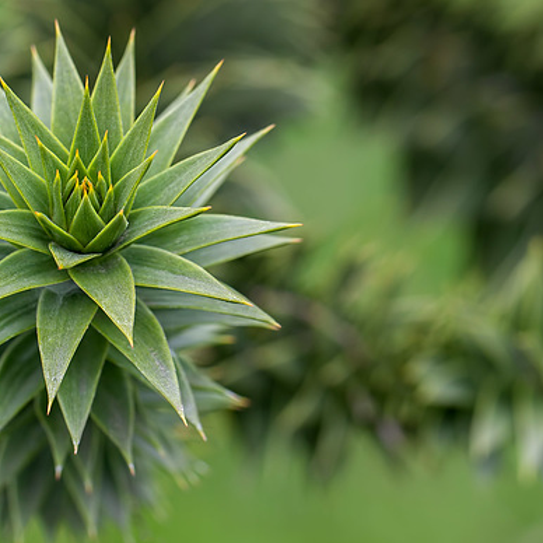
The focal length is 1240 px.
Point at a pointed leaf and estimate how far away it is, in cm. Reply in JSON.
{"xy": [212, 231], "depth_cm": 26.7}
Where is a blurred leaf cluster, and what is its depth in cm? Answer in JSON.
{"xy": [444, 364], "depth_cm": 38.6}
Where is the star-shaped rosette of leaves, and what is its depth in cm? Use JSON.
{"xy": [72, 245], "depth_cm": 26.5}
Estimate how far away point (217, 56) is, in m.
0.442
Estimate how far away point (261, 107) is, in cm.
43.3
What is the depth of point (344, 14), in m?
0.492
